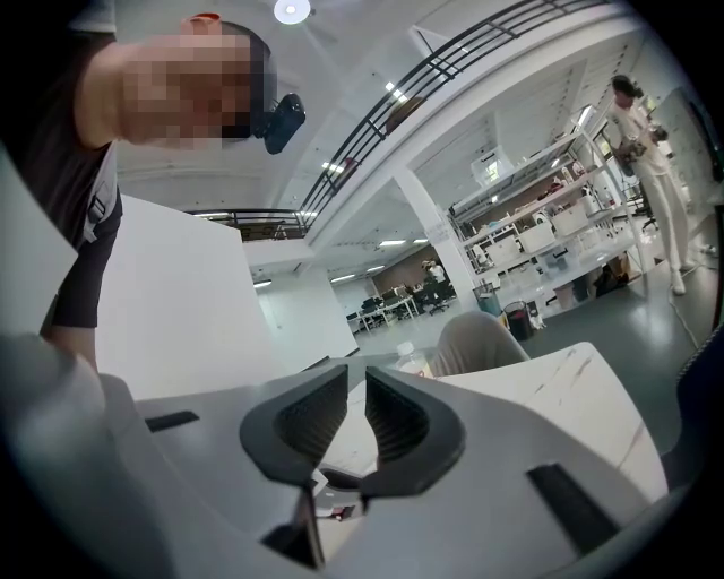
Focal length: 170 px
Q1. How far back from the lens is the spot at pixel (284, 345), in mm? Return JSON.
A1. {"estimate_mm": 3673}

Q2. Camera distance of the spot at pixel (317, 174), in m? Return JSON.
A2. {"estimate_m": 5.003}

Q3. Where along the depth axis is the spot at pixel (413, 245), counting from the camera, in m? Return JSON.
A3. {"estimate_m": 5.809}

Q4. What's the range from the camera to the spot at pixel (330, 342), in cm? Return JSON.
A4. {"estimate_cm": 443.2}

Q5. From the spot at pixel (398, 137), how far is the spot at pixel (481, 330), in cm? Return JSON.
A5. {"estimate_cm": 228.6}

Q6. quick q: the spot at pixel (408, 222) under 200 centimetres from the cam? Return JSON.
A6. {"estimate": false}

